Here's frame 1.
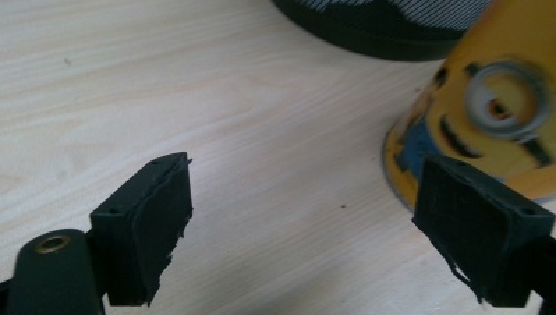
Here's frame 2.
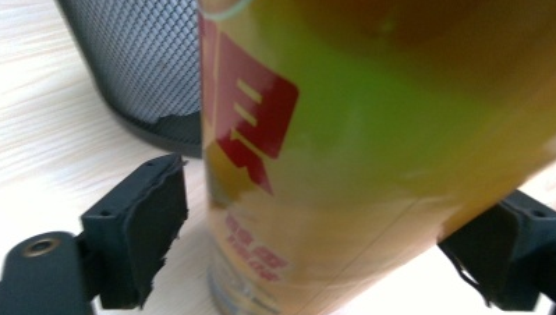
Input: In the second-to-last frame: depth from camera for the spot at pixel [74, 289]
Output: 0.050 m.
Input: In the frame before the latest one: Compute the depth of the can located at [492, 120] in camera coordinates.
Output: 0.101 m.
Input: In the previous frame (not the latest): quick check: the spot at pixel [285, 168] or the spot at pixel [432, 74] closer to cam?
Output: The spot at pixel [285, 168].
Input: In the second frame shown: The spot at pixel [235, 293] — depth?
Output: 0.118 m.
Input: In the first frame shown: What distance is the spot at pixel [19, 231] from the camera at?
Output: 0.128 m.
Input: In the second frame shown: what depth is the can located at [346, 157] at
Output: 0.052 m.
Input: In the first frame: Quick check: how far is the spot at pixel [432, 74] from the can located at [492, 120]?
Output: 0.109 m.
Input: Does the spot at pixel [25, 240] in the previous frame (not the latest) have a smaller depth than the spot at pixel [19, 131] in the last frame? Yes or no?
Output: Yes.
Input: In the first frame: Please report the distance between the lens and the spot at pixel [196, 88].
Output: 0.174 m.
